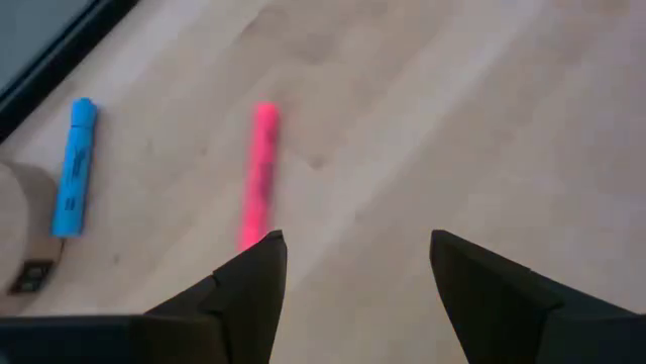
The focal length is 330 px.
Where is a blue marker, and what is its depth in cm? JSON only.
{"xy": [74, 166], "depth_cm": 27.8}
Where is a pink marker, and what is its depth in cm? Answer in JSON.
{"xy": [256, 177], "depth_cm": 26.5}
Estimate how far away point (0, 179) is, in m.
0.26
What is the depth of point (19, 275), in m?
0.25
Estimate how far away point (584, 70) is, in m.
0.25
